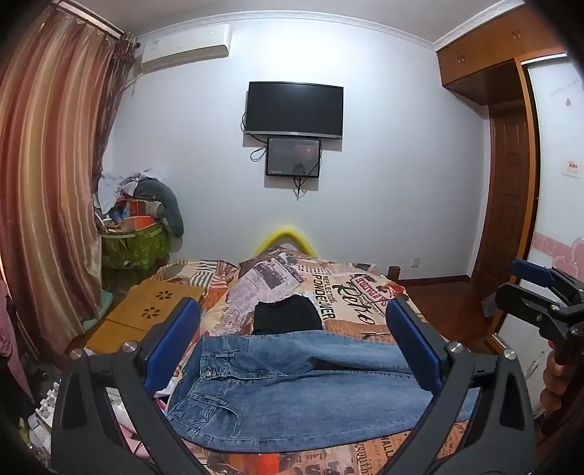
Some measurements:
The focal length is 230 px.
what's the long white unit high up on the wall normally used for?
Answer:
cooling or heating the room
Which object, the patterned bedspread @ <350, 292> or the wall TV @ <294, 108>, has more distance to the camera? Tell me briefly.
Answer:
The wall TV is farther.
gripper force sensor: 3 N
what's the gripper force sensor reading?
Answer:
it's reading 3 N.
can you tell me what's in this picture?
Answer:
a gripper with blue-padded fingers is in a bedroom where jeans and a black cloth lie on a patterned bedspread, with dark screens on the wall and striped curtains to the left.
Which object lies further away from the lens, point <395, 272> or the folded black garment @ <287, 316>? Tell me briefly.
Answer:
Point <395, 272> is further.
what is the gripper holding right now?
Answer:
nothing
